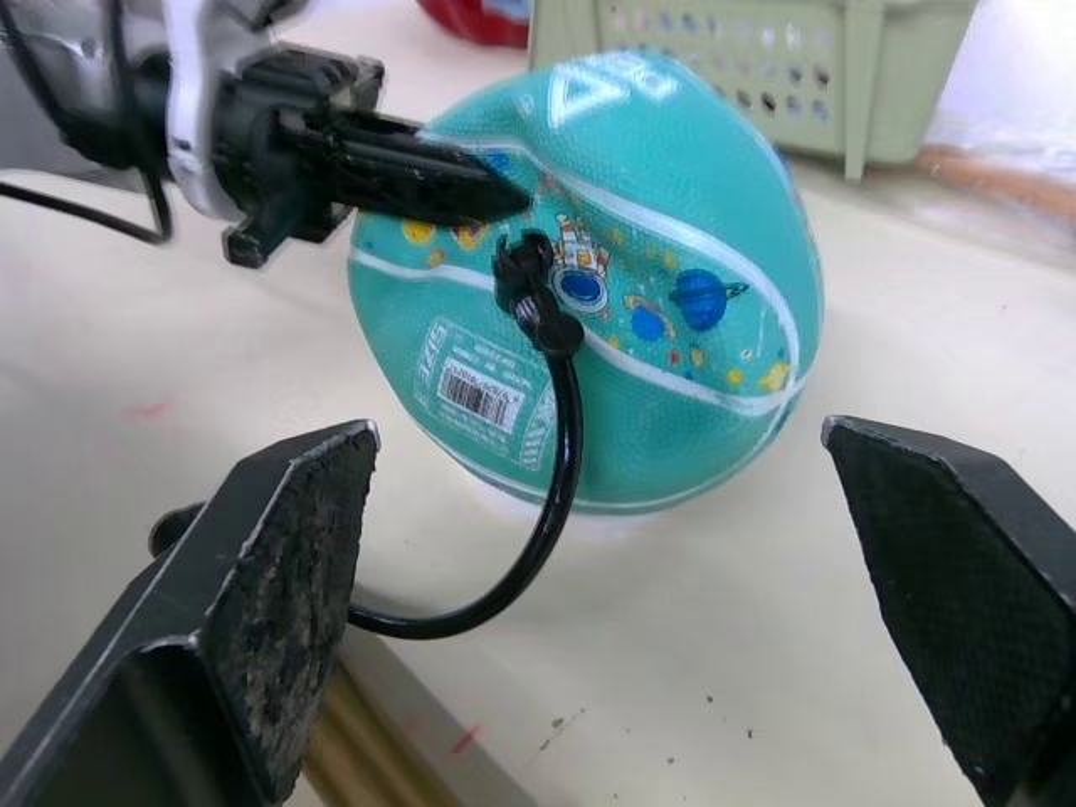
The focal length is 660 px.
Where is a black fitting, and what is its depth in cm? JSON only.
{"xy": [522, 264], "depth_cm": 19.9}
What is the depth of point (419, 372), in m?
0.231
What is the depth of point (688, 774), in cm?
21.3
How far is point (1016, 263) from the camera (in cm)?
40.0
